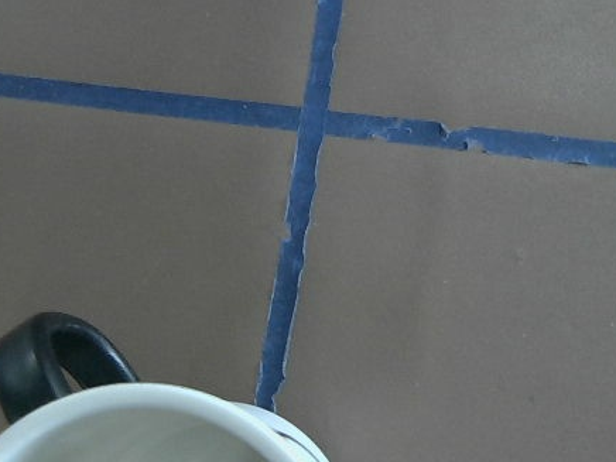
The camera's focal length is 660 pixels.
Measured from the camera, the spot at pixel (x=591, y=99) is 9.5 inches away.
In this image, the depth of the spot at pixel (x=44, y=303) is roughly 9.7 inches.
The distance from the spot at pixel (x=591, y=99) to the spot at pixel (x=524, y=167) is 1.4 inches.
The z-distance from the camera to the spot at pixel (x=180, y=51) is 10.1 inches.
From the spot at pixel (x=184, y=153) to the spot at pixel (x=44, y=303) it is 3.0 inches.
